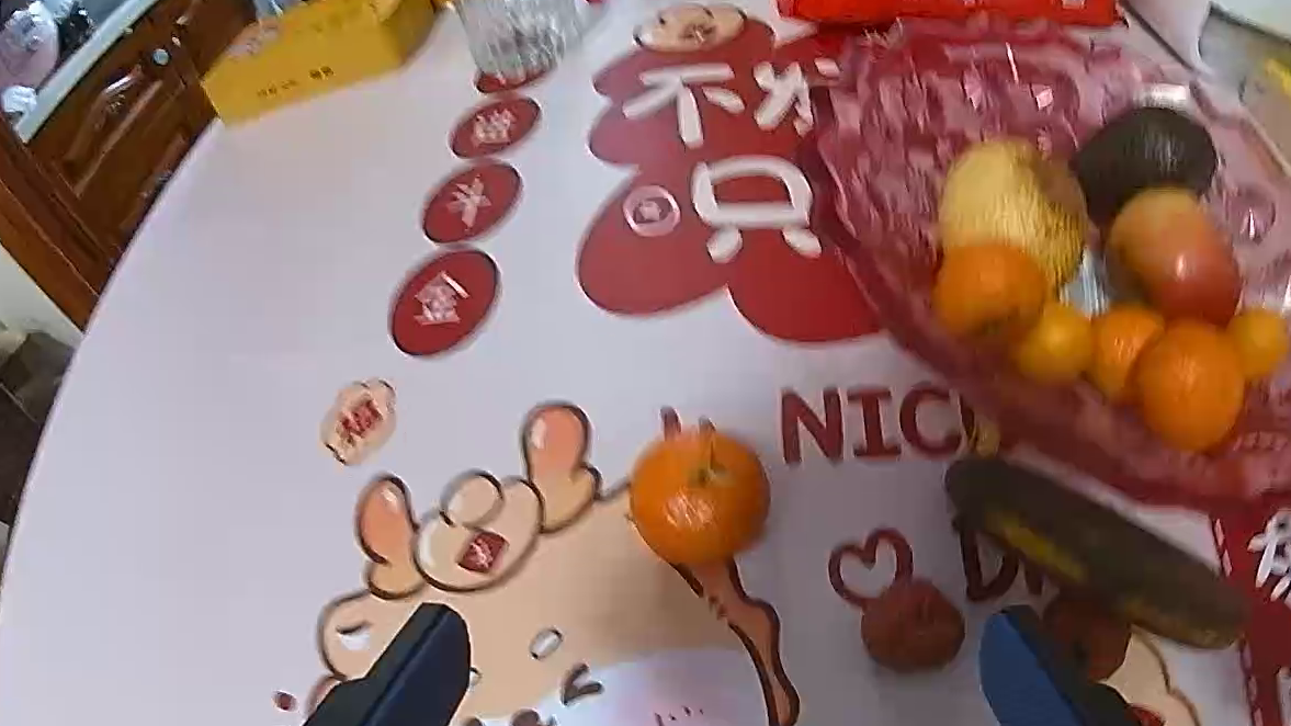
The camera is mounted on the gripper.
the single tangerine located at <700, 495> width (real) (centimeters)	4.4
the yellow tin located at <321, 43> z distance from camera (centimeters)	36.9
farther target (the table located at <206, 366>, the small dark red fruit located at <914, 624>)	table
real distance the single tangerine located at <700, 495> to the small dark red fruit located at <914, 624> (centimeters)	7.4
